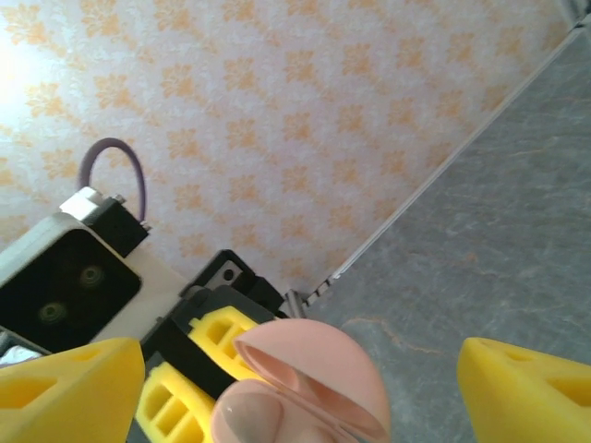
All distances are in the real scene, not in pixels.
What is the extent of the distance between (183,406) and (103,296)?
5.4 centimetres

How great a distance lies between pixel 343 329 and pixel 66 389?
543 millimetres

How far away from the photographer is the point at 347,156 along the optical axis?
0.66 meters

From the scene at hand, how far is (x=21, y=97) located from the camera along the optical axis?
1.669 ft

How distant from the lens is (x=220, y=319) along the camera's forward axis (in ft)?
0.47

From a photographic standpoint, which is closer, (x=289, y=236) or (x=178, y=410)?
(x=178, y=410)

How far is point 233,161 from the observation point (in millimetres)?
613

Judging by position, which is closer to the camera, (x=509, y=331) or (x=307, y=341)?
(x=307, y=341)

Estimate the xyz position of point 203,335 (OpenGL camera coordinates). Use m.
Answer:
(-0.037, -0.046, -0.141)

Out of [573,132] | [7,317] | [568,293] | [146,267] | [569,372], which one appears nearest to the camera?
[569,372]

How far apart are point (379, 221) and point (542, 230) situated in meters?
0.33

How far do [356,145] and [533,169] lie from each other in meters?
0.28

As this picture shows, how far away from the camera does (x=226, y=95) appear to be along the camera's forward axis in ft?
1.86

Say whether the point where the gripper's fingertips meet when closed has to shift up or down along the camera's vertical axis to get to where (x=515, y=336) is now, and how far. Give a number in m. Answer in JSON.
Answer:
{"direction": "down", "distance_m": 0.090}

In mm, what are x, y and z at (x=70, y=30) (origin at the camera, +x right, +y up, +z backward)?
(-312, 256, -488)

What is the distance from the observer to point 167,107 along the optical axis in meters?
0.56

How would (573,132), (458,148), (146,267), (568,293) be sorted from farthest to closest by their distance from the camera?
(458,148) → (573,132) → (568,293) → (146,267)

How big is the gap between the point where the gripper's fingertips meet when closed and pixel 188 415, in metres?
0.05

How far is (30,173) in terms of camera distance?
21.76 inches

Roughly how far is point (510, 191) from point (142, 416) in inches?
20.01

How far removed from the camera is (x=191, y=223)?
2.113 ft

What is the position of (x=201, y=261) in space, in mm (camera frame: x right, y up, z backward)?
(-183, -81, -680)

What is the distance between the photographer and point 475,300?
1.427 feet

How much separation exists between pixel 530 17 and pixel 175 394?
2.547ft

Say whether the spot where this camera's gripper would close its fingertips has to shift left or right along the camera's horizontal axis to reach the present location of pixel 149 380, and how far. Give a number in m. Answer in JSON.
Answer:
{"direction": "left", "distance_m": 0.057}

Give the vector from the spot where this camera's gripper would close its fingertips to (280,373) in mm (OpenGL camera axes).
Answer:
(-5, -7, -4)

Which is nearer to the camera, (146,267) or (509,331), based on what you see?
(146,267)
